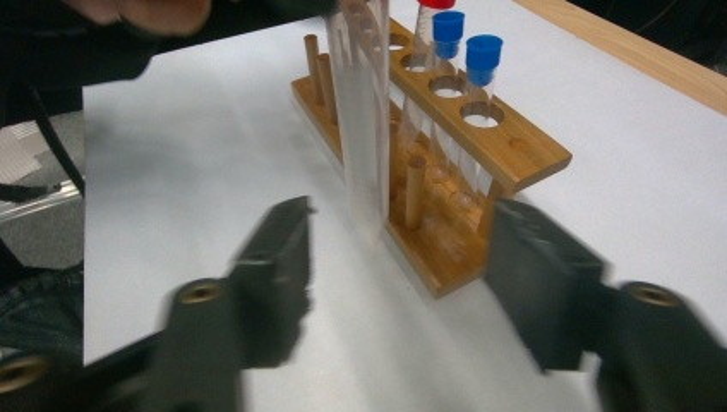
From the viewpoint of this photo, point (86, 158) is 31.9 cm away.
The range from the camera to point (688, 289) is 21.8 cm.
The nearer to the camera, of point (261, 212) and point (222, 351), is point (222, 351).
Of point (222, 242) and point (379, 344), the lower depth value goes to point (379, 344).
The estimated depth of point (93, 333) from the camera is 21.8 cm.
The straight-line distance between point (86, 158) and point (379, 344) is 29.6 cm.
From point (93, 333) to point (261, 212) it is 12.3 cm.
The straight-line distance between point (688, 289) and point (222, 351) is 27.0 cm.
